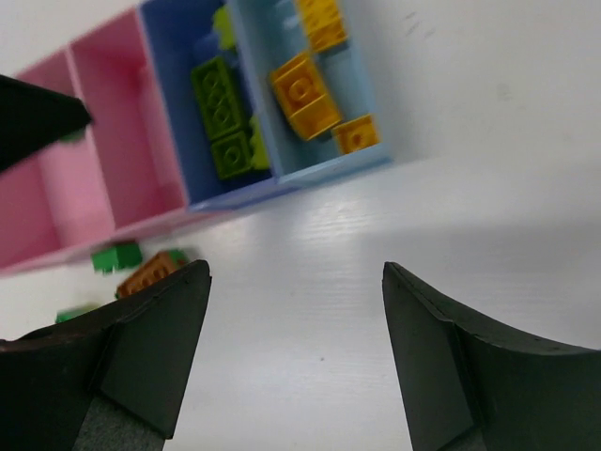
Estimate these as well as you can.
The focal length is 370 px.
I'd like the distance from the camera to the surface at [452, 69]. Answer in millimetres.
about 282 mm
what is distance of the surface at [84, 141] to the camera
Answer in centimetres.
about 38.8 cm
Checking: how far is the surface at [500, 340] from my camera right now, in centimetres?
about 7.2 cm
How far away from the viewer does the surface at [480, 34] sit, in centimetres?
about 27.5 cm
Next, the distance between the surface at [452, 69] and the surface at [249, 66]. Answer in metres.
about 0.154 m
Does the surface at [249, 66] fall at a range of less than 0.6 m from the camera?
yes
